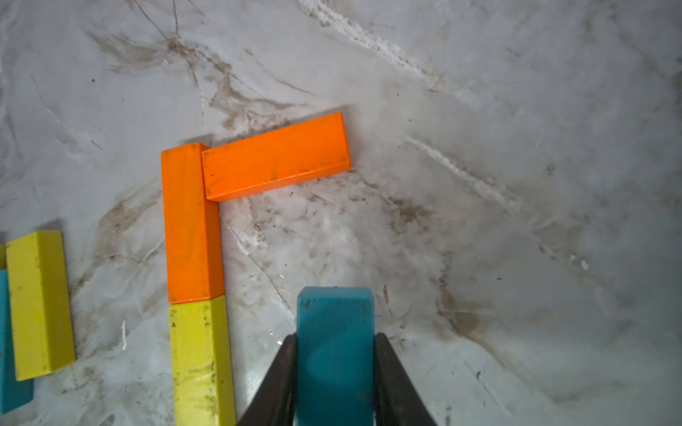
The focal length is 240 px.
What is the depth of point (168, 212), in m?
0.147
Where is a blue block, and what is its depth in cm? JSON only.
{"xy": [335, 329], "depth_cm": 8.8}
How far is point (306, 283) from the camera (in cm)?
14.2
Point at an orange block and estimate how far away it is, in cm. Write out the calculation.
Location: (302, 153)
Opposite edges: (204, 180), (346, 140)
Apparent span = sqrt((346 - 204)^2 + (180 - 140)^2) = 148 px
Actual span ≈ 8.8 cm
Depth = focal length * actual span / apparent span = 240 * 8.8 / 148 = 14.3 cm
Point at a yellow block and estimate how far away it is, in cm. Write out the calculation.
Location: (200, 339)
Opposite edges: (172, 365), (230, 360)
Apparent span = sqrt((230 - 172)^2 + (365 - 360)^2) = 58 px
Actual span ≈ 3.2 cm
Depth = focal length * actual span / apparent span = 240 * 3.2 / 58 = 13.2 cm
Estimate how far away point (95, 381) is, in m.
0.163
